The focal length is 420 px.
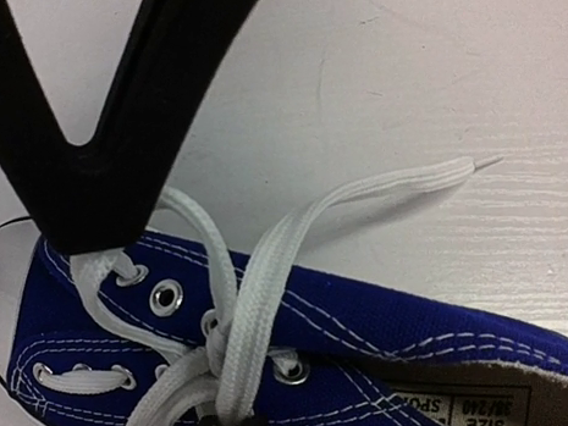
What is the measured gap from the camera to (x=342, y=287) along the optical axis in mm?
90

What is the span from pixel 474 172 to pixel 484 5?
103 mm

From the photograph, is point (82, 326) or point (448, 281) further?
point (448, 281)

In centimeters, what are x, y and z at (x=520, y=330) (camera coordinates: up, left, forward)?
(-2.4, -5.1, 7.6)

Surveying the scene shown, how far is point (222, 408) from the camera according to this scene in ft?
0.282

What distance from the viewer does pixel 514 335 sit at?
74 mm

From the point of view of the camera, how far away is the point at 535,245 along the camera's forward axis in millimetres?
137

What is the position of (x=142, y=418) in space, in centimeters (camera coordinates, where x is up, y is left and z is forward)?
(-5.3, 3.5, 9.3)

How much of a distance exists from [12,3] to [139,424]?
42.0 cm

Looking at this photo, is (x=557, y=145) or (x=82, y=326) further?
(x=557, y=145)

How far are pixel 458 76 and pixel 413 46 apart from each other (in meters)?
0.027

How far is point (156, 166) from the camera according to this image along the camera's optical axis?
0.196 feet

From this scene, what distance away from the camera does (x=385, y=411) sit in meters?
0.091

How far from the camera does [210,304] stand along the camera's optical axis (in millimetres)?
95

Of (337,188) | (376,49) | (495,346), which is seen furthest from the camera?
(376,49)

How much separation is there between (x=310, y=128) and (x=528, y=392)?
5.18 inches

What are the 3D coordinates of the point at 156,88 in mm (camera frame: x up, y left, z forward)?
(17, 17, 53)

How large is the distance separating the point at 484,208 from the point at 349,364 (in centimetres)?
8.7

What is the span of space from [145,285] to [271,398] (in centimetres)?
4.4

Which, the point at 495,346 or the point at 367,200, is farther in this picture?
the point at 367,200

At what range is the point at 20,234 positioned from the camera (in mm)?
138

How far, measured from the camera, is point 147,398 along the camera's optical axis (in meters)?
0.093

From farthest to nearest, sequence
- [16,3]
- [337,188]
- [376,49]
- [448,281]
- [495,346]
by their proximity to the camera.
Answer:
[16,3] → [376,49] → [337,188] → [448,281] → [495,346]
